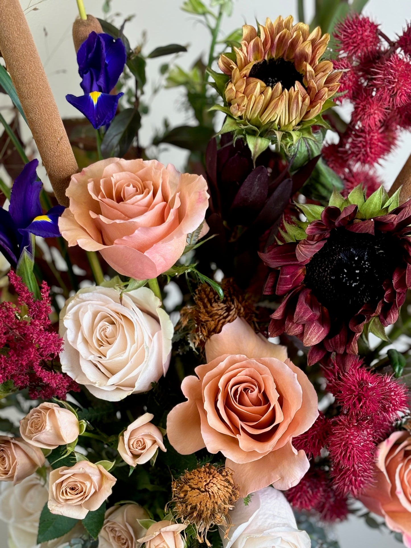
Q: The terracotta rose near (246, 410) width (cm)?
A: I'd estimate 8.9 centimetres.
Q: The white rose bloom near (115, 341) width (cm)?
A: I'd estimate 7.0 centimetres.
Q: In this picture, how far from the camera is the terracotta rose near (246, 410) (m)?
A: Somewhere near 0.416 metres.
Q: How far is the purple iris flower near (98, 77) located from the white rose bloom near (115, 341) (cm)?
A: ~15.9 centimetres
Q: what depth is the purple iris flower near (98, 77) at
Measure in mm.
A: Somewhere near 432 millimetres.
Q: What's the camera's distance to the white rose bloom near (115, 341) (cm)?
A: Somewhere near 42.1 centimetres.
